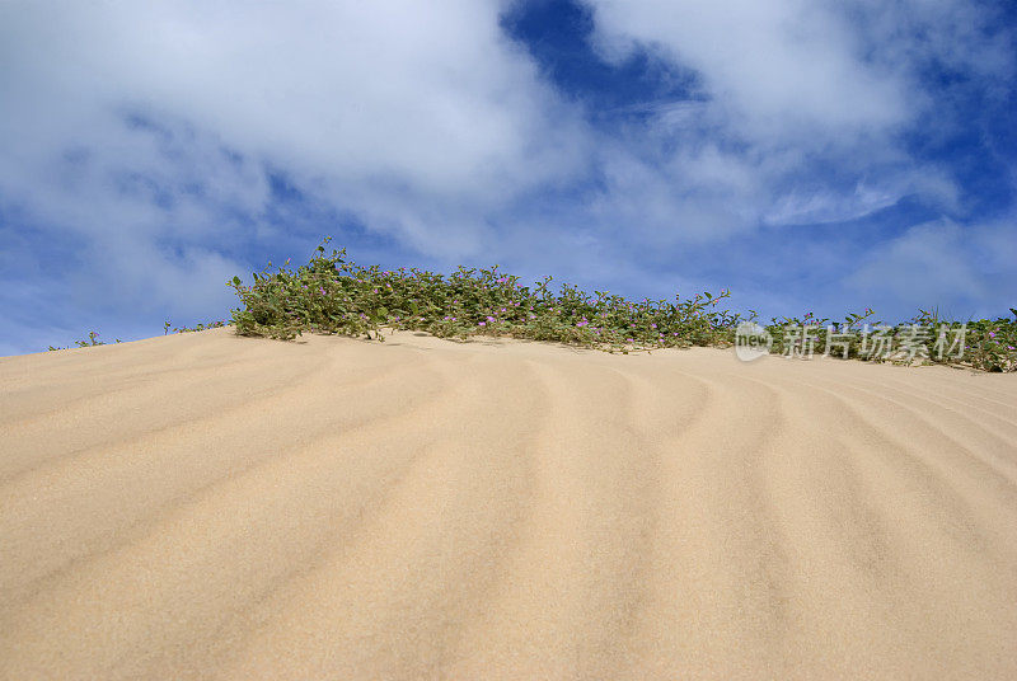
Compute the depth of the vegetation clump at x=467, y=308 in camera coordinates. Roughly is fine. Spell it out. four hundred fourteen centimetres
